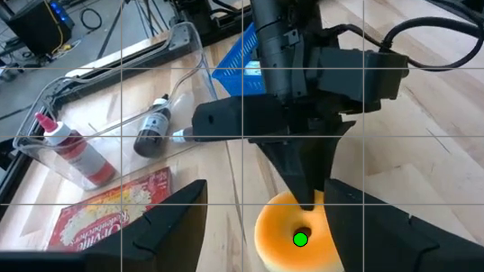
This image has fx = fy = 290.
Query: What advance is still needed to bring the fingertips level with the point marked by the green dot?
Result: 10.0cm
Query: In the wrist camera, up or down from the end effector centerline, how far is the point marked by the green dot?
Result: down: 10.3cm
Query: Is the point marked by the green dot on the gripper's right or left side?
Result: right
